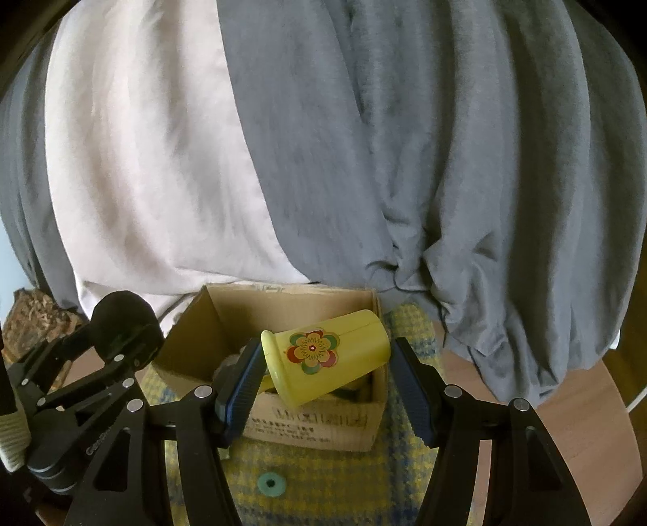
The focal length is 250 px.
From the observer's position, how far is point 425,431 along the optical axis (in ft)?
0.21

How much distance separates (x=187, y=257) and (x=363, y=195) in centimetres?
28.9

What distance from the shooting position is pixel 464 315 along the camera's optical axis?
37.7 centimetres

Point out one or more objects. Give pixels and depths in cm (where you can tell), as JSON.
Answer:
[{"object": "wooden desk", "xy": [566, 388]}, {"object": "woven checked mat", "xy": [344, 477], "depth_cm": 22.7}]

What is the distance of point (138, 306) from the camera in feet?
0.46

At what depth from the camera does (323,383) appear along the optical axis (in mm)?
101

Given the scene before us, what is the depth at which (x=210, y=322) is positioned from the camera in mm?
322

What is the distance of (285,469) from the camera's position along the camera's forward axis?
0.24m

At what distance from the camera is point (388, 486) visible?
21.0 cm

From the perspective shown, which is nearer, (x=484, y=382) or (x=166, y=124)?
(x=166, y=124)

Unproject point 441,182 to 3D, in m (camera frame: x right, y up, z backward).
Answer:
(0.135, 0.112, -0.258)

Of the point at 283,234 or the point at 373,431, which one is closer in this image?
the point at 373,431

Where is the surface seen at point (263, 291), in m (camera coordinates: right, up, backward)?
(-0.080, -0.017, -0.306)

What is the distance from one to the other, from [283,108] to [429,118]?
0.21 m

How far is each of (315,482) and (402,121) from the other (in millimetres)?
472

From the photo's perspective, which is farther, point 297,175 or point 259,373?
point 297,175

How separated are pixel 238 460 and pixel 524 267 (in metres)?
0.50

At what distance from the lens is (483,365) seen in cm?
31.9
